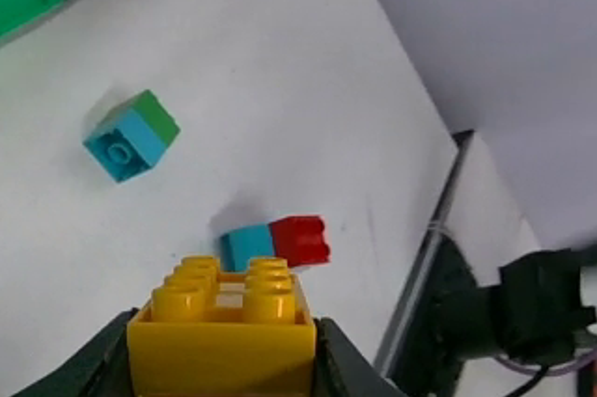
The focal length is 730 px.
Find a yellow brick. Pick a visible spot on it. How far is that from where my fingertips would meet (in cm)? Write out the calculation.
Where the fingertips would meet: at (225, 328), depth ≈ 14.9 cm
Yellow brick: at (217, 338), depth ≈ 12.3 cm
Forward = object depth - fingertip depth = 12.3 - 14.9 = -2.6 cm
Right of the fingertips ≈ 0.0 cm
Down from the fingertips ≈ -0.1 cm
Total distance = sqrt(forward^2 + right^2 + down^2) = sqrt((-2.6)^2 + 0.0^2 + (-0.1)^2) = 2.6 cm
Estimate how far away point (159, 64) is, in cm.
47.7
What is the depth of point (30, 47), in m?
0.402
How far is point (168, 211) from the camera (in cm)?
45.3
